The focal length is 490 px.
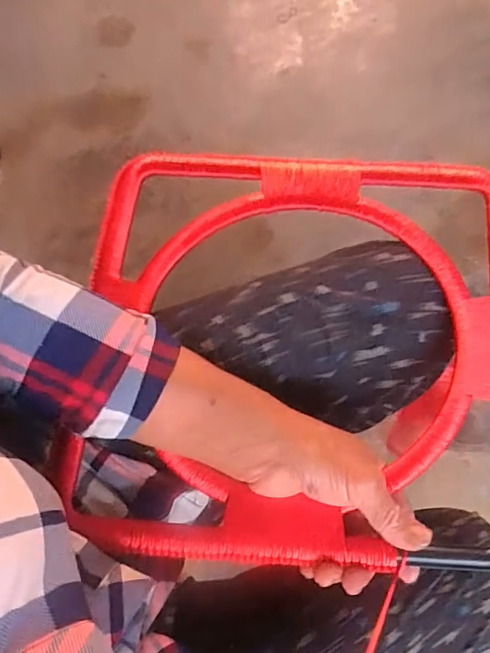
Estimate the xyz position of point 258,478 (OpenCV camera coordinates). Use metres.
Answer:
(0.009, 0.104, 0.319)

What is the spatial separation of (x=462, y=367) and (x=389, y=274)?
92 mm

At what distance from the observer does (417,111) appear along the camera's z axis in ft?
3.91

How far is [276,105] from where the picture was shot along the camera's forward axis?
1232 mm

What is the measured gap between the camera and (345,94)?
121.2cm

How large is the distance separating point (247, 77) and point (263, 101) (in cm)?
6.4

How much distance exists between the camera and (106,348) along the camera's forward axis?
0.32m

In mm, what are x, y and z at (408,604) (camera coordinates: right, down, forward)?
(121, 208, 323)

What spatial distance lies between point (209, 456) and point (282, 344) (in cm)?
10.0

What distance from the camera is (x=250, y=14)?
1343 millimetres

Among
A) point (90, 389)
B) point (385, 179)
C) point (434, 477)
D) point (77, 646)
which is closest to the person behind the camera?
point (77, 646)

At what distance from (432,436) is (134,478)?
22.1cm

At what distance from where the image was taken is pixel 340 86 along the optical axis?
3.980ft

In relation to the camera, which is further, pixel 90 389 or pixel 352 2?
pixel 352 2

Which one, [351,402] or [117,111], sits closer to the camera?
[351,402]

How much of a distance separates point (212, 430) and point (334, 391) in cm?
11.6

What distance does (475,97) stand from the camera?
1.20 meters

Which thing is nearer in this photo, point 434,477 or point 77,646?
point 77,646

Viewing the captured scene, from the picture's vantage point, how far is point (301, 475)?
0.30 metres

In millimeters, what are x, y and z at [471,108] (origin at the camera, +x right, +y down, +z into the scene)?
(520, -476, 1184)

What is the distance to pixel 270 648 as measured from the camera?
0.31 metres

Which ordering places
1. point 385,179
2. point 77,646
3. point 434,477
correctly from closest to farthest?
point 77,646
point 385,179
point 434,477

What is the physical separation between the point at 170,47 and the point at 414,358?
1.13m
